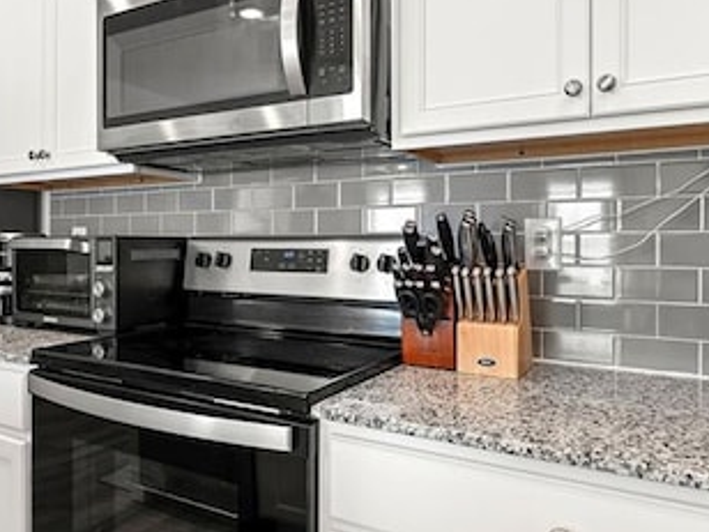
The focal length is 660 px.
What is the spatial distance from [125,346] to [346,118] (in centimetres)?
81

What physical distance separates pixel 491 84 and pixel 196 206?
112 cm

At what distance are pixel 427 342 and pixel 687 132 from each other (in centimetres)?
66

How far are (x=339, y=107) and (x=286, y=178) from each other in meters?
0.61

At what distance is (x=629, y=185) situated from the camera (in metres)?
1.58

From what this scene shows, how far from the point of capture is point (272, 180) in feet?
6.61

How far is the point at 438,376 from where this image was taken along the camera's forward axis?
4.74 ft

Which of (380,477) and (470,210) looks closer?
(380,477)

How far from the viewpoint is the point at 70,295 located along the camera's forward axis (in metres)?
1.96

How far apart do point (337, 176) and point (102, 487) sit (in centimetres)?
103

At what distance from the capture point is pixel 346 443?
1192 millimetres

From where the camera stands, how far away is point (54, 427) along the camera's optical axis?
150 cm

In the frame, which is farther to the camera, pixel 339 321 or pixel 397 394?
pixel 339 321

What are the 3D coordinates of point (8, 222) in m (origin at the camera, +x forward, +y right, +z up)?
(2.40, -1.34, 0.17)

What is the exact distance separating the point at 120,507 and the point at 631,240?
50.7 inches

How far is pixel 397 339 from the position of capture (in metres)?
1.73

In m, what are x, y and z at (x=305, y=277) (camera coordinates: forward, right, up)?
(1.83, -0.15, -0.03)

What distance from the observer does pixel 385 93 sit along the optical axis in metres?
1.47

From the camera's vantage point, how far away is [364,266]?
174 cm

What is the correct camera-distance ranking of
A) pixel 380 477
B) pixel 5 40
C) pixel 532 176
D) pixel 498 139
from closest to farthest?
pixel 380 477
pixel 498 139
pixel 532 176
pixel 5 40

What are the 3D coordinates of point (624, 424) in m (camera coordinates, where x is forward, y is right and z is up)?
(1.15, 0.43, -0.26)

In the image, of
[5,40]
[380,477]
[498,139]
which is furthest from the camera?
[5,40]

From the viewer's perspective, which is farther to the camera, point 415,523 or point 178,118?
point 178,118
